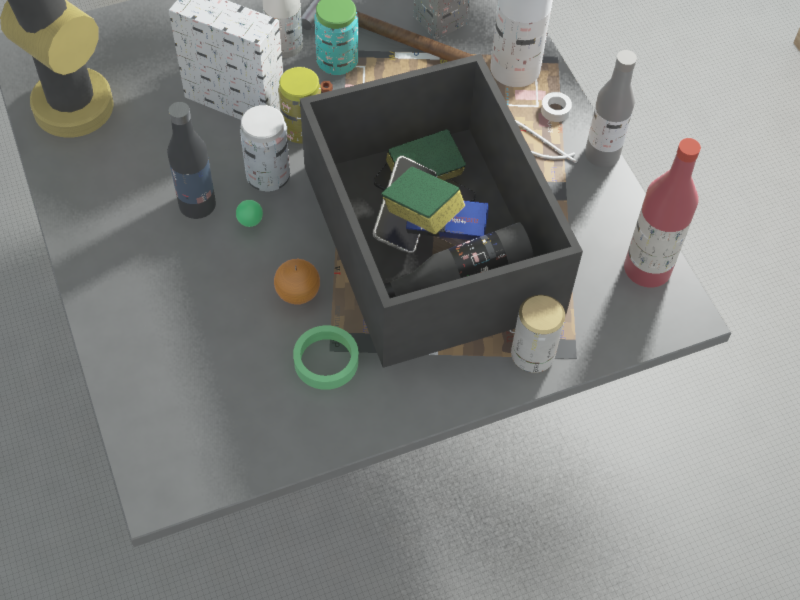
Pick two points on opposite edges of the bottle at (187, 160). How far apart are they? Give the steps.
Physical size ≈ 5.7 cm
Opposite edges: (170, 164), (207, 156)
Size in pixels = √((207 - 170)² + (164 - 156)²) = 38 px
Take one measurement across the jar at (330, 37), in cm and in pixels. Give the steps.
Physical size ≈ 7.1 cm
Opposite edges: (315, 37), (357, 37)
Size in pixels = 357 - 315 = 42 px
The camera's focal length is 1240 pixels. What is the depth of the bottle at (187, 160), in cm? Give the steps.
Depth = focal length · physical size / size in pixels = 1240 · 5.7 / 38 = 186.0 cm
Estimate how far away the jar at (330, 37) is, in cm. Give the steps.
Depth = focal length · physical size / size in pixels = 1240 · 7.1 / 42 = 209.6 cm
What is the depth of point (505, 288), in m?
1.777
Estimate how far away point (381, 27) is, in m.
2.189
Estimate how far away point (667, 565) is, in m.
2.441
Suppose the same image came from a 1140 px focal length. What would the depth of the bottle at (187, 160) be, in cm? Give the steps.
Depth = focal length · physical size / size in pixels = 1140 · 5.7 / 38 = 171.0 cm
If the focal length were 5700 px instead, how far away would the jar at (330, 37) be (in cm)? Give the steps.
Depth = focal length · physical size / size in pixels = 5700 · 7.1 / 42 = 963.6 cm
